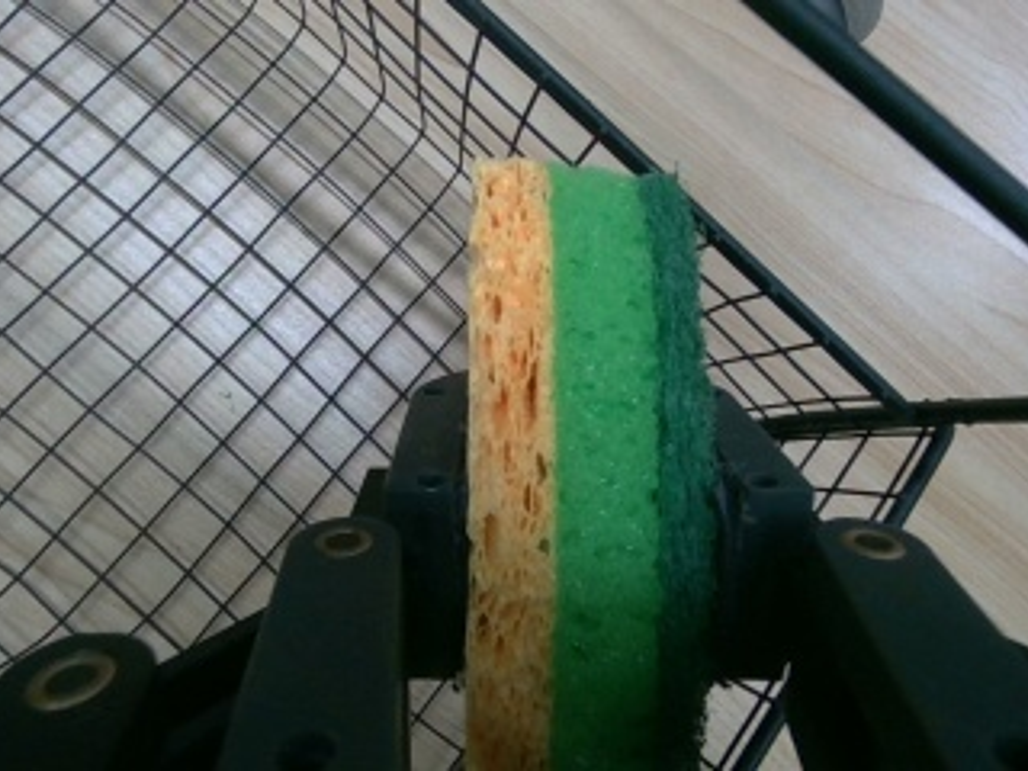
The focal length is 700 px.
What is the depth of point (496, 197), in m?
0.08
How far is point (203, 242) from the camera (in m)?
0.17
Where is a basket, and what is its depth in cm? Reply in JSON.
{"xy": [149, 181], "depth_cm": 16.9}
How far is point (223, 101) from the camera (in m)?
0.17
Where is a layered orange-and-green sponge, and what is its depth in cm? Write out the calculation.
Position in the image: (589, 390)
Endpoints: (470, 464), (711, 464)
Apparent span = 711 - 470 = 241 px
True span ≈ 2.6 cm
Depth = focal length · true span / apparent span = 700 · 2.6 / 241 = 7.6 cm
